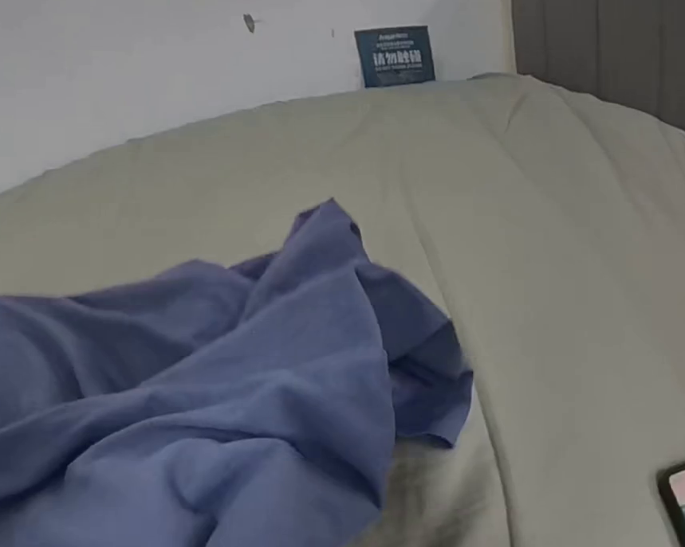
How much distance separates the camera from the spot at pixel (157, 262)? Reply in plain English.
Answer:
The camera's distance to the spot at pixel (157, 262) comes out to 41.7 centimetres.
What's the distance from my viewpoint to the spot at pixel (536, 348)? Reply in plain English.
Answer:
Seen from the camera, the spot at pixel (536, 348) lies at a depth of 28.8 centimetres.
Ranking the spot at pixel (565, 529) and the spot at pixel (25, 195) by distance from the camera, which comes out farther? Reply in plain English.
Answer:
Looking at the spot at pixel (565, 529) and the spot at pixel (25, 195), the one further back is the spot at pixel (25, 195).
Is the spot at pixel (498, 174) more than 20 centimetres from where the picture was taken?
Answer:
Yep
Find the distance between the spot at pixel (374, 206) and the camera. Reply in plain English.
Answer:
Seen from the camera, the spot at pixel (374, 206) lies at a depth of 45.5 centimetres.
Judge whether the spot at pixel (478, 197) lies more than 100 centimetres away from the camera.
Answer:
Nope
